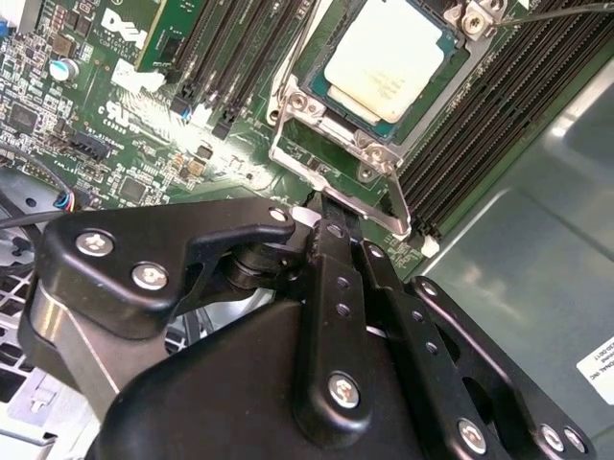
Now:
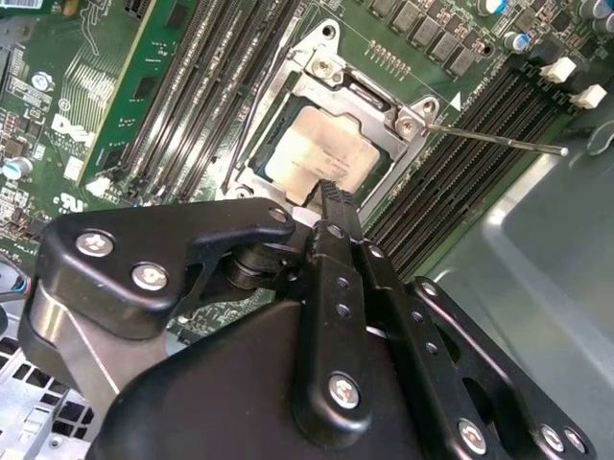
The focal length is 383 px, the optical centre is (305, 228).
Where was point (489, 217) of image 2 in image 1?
[550, 132]
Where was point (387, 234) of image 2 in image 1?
[444, 149]
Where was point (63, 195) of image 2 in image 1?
[109, 105]
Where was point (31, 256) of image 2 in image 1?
[71, 175]
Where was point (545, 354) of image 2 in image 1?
out of view
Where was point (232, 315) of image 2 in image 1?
hidden
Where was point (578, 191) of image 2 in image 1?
out of view
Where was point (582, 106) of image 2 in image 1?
out of view
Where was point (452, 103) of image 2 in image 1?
[520, 1]
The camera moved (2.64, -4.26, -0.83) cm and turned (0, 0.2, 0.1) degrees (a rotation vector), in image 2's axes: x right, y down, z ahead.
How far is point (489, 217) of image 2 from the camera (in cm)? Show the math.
Match in image 1: (550, 132)
Lens distortion: small
Without the rotation = (550, 132) rotated by (0, -0.2, -0.1) degrees = (548, 132)
Shift in y = 132 − 217 = -85 px
Pixels from centre = 132 − 228 = -96 px
Depth = (focal length × move down − pixels from centre × move ahead) ÷ shift = (383 × (-4.26) − (-96) × (-0.83)) ÷ (-85) = (-1631.58 − 79.68) ÷ (-85) = -1711.26 ÷ (-85) = 20.1 cm
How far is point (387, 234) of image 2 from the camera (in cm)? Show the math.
Match in image 1: (444, 149)
Lens distortion: small
Without the rotation = (444, 149) rotated by (0, -0.2, -0.1) degrees = (442, 149)
Shift in y = 149 − 234 = -85 px
Pixels from centre = 149 − 228 = -79 px
Depth = (focal length × move down − pixels from centre × move ahead) ÷ shift = (383 × (-4.26) − (-79) × (-0.83)) ÷ (-85) = (-1631.58 − 65.57) ÷ (-85) = -1697.15 ÷ (-85) = 20.0 cm
